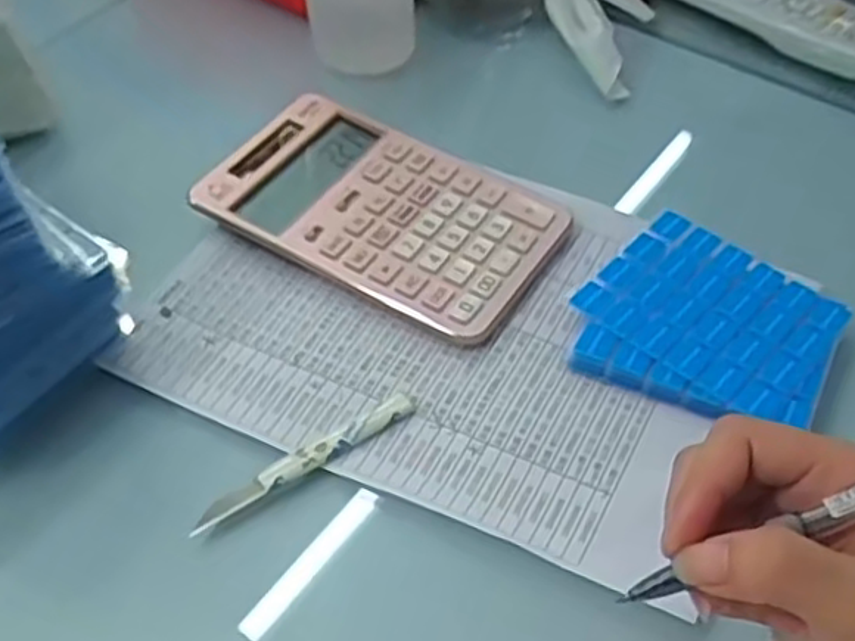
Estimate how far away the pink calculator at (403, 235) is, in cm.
47.8
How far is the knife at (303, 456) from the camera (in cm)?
39.9
